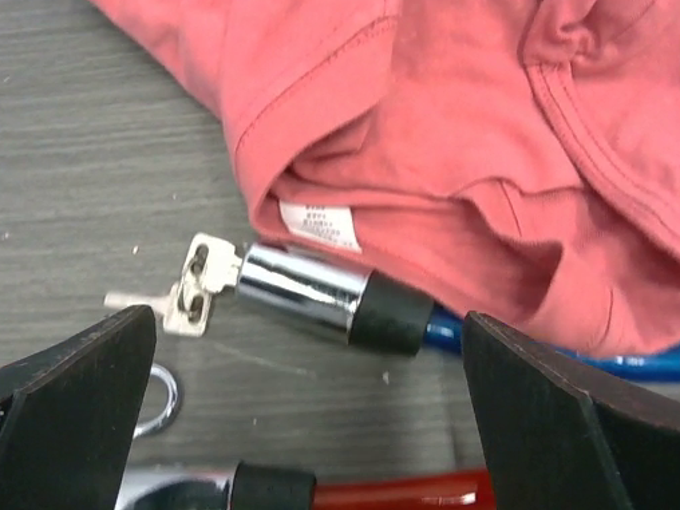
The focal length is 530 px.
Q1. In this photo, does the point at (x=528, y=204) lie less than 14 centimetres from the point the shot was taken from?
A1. No.

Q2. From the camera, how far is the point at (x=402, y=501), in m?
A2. 0.142 metres.

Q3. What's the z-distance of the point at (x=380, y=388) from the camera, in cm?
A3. 16.9 centimetres.

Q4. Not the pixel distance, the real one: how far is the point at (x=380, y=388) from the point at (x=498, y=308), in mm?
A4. 45 millimetres.

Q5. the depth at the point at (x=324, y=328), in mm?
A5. 164 millimetres.

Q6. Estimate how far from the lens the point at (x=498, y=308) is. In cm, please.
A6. 16.9 centimetres.

